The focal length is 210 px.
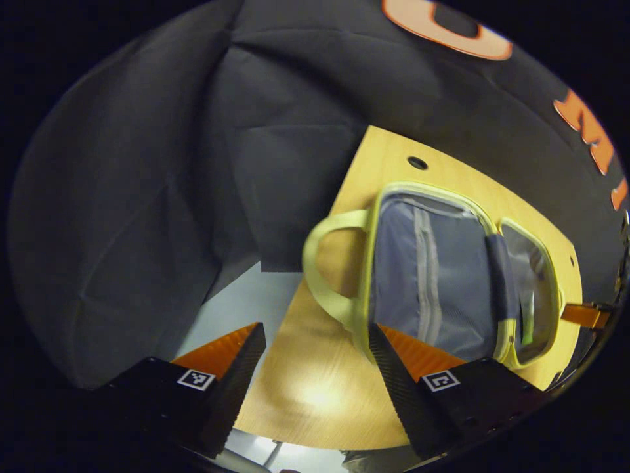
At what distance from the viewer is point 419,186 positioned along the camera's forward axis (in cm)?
29.2

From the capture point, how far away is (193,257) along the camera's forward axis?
2.216ft

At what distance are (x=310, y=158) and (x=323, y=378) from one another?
64.5 cm

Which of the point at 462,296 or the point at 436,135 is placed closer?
the point at 462,296

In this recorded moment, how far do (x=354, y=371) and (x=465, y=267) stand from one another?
221 mm

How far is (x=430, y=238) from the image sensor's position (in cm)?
27.5

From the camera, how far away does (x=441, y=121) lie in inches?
15.89

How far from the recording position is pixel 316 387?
0.170 meters

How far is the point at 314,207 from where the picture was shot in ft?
2.608

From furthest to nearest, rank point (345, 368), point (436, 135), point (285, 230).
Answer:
point (285, 230), point (436, 135), point (345, 368)

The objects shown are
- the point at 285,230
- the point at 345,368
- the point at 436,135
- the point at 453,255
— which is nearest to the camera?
the point at 345,368

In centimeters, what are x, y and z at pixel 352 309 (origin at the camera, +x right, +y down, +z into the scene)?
(3.6, 8.0, 18.8)

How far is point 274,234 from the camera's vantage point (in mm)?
900

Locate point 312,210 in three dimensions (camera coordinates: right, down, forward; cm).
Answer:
(-0.9, -11.4, 80.4)

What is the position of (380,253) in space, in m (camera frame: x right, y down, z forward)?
(0.084, 0.025, 0.257)

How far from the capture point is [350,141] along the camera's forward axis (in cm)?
58.6

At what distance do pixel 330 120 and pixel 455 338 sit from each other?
643 millimetres

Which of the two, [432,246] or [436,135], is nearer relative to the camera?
[432,246]

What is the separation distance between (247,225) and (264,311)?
1.668ft

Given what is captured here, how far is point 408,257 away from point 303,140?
51.5 centimetres

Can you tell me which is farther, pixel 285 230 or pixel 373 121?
pixel 285 230

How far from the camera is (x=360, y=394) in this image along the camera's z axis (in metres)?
0.166

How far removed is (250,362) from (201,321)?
1.111 m
